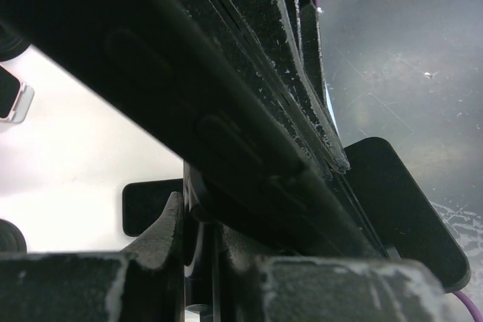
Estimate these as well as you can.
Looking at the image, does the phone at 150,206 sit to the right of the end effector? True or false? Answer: false
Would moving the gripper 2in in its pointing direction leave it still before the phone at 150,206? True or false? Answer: true
